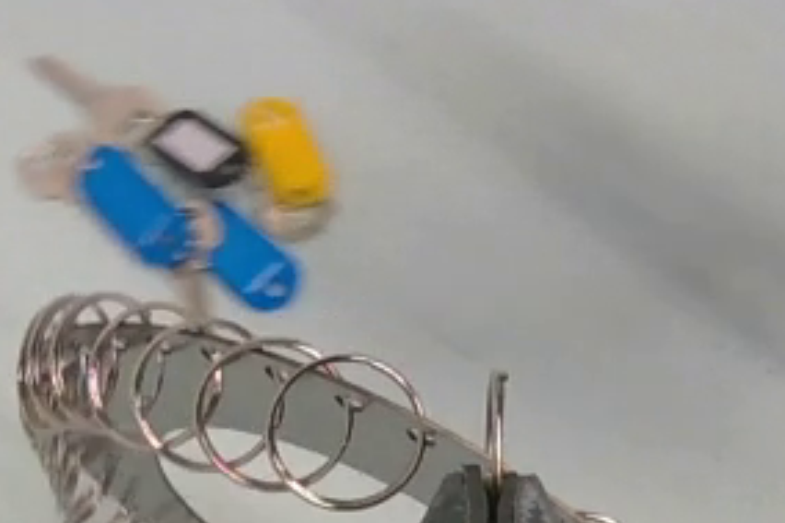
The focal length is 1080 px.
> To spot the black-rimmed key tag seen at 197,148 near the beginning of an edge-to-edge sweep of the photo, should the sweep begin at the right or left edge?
left
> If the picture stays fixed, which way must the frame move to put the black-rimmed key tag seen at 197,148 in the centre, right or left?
left
